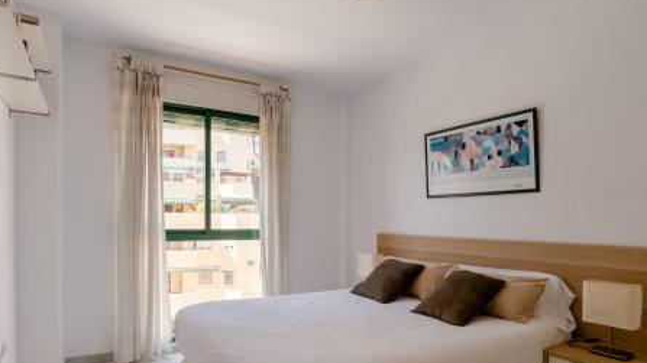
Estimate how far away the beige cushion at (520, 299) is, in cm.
248.2
